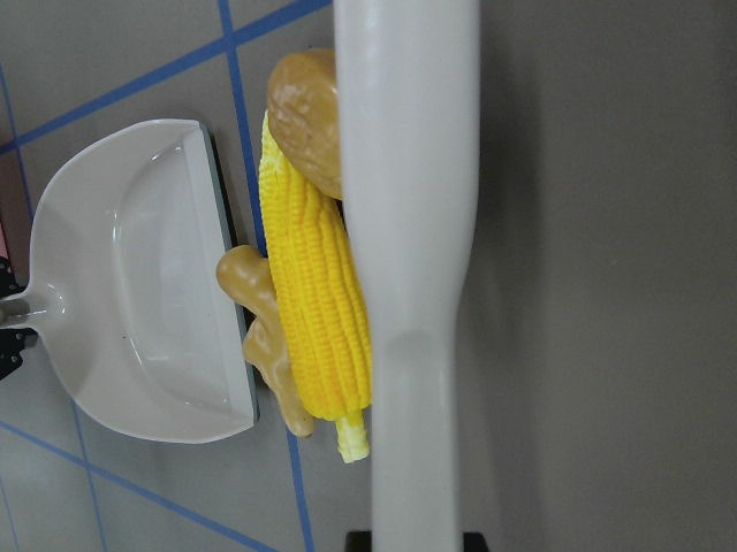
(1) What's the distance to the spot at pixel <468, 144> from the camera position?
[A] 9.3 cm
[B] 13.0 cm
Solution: B
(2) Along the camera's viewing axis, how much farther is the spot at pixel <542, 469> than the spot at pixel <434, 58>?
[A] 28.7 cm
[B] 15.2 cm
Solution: B
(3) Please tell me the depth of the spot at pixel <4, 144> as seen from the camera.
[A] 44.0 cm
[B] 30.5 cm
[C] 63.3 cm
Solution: C
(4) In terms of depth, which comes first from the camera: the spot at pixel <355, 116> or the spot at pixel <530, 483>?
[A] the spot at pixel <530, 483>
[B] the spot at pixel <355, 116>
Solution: B
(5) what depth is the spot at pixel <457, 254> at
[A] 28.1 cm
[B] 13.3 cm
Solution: B
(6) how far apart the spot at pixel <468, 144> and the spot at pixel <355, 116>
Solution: 2.8 cm.
